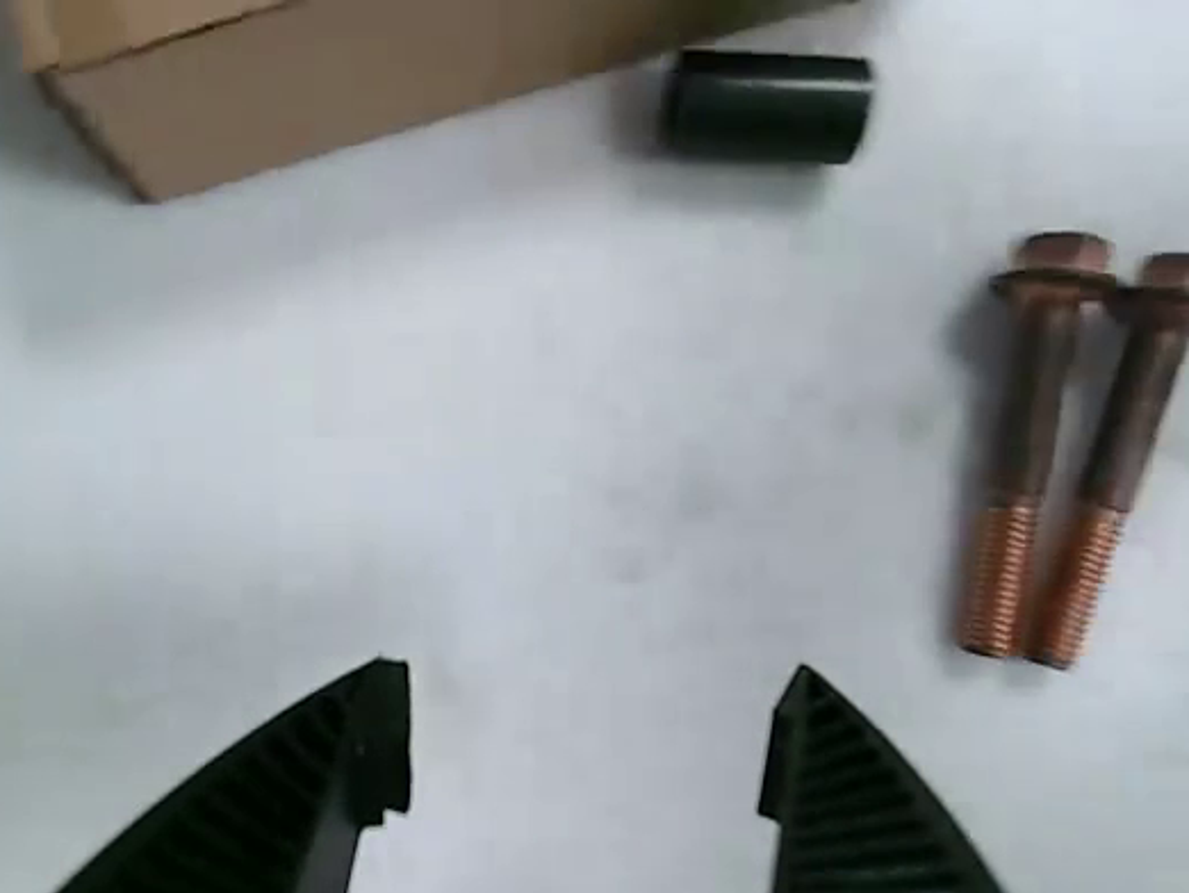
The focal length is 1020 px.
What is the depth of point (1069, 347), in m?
0.181
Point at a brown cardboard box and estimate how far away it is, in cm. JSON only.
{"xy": [199, 92], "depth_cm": 16.8}
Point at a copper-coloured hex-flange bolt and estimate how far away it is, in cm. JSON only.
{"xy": [1060, 274], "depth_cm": 17.5}
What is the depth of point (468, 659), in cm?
19.7
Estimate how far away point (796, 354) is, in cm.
19.7
